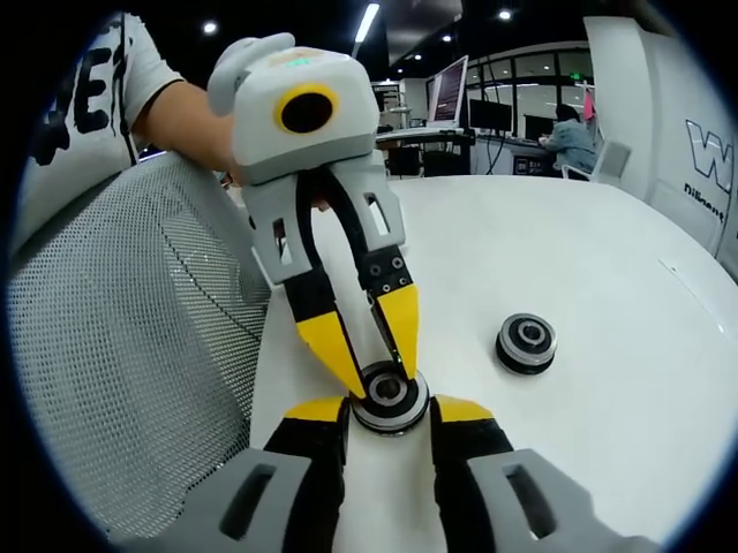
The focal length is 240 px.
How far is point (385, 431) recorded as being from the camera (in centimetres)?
10.6

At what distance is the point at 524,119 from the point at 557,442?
158.76 inches

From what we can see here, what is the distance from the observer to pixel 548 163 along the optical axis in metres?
1.565

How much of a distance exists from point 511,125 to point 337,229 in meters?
2.856

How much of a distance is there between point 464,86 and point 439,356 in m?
0.698

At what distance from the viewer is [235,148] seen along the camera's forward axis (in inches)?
3.14

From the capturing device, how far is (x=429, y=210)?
13.96 inches

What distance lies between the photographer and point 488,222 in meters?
0.306

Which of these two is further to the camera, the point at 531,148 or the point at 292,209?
the point at 531,148

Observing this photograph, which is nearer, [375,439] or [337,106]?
[337,106]

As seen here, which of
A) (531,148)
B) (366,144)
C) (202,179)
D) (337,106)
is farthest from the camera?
(531,148)

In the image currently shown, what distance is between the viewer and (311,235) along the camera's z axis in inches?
4.97

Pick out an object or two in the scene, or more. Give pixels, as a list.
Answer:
- black rubber ring (420, 416)

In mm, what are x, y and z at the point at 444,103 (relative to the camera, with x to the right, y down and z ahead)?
(206, -580, 610)

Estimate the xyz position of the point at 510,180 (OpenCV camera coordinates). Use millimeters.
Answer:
(322, -256, 507)

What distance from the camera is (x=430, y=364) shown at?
5.79 inches

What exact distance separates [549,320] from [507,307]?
0.038m

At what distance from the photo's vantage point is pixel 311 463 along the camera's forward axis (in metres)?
0.056
